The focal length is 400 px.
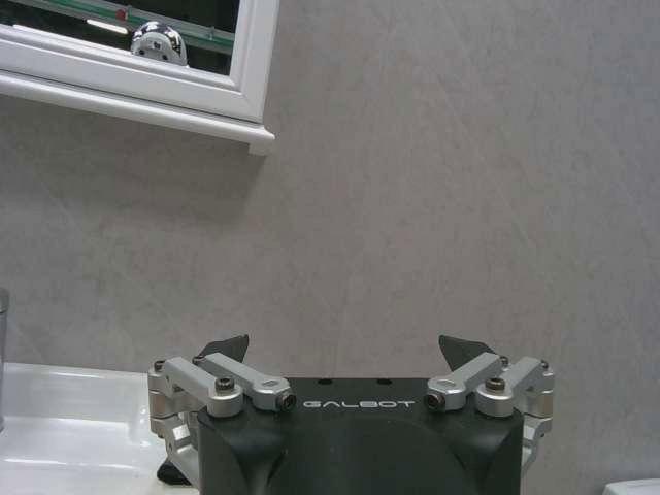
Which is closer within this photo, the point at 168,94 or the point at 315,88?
the point at 168,94

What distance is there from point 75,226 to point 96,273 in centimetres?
7.5

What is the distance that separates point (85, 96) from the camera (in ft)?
1.56

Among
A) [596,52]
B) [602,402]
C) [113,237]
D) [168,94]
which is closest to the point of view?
[168,94]

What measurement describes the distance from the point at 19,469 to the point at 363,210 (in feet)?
1.93

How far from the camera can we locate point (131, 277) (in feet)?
2.02

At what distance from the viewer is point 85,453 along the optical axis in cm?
53.4

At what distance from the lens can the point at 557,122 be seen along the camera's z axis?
74.5 cm

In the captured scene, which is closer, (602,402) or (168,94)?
(168,94)

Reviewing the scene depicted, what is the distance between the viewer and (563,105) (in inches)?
29.23

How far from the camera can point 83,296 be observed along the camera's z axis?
1.981 feet

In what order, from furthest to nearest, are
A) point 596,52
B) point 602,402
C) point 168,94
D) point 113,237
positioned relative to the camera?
point 602,402
point 596,52
point 113,237
point 168,94

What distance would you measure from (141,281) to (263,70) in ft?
1.18

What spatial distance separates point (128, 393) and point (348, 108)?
1.844 ft

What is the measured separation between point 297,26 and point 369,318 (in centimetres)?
49.1

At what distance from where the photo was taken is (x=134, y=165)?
598 mm

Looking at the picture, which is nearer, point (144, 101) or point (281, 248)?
point (144, 101)

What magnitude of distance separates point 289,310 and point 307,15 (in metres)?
0.47

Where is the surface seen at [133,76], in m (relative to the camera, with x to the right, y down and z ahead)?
(-0.228, -0.208, 0.486)

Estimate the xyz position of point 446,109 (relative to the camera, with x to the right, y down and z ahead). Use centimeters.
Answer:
(21.4, -24.1, 69.7)

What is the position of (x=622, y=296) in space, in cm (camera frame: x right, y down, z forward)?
(61.4, 9.8, 81.7)

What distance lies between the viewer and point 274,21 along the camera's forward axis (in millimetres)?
517

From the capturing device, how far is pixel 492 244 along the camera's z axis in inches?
29.48
